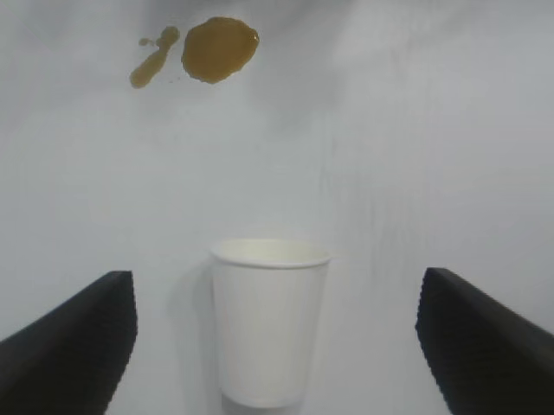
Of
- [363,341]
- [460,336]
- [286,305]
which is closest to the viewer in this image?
[460,336]

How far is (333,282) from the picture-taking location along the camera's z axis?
0.998ft

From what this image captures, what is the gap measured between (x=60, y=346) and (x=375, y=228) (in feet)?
0.802

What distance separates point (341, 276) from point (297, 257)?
33 mm

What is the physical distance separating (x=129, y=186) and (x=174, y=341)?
11.6cm

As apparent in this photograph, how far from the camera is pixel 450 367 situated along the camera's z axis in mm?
106

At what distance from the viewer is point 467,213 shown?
0.298 m

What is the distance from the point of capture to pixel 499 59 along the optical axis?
12.14 inches

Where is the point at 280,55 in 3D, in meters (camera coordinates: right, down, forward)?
(-0.002, -0.102, 0.327)

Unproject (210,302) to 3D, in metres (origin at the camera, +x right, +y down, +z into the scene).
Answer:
(-0.050, 0.075, 0.313)

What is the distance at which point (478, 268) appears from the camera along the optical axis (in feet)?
0.962

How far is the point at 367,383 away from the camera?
29.5 centimetres

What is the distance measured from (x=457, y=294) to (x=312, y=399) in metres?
0.227

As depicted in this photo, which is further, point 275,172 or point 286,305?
point 275,172

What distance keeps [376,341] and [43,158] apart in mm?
277

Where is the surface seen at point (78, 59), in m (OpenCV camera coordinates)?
(-0.157, -0.105, 0.345)

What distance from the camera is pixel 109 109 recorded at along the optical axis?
0.338 m

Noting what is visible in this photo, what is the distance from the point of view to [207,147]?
0.326 metres

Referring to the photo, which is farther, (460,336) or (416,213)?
(416,213)

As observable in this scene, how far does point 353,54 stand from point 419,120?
2.63 inches

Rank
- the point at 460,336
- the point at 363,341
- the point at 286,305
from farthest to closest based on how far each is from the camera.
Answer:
the point at 363,341 > the point at 286,305 > the point at 460,336

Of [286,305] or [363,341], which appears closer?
[286,305]

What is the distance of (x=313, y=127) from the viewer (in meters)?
0.318
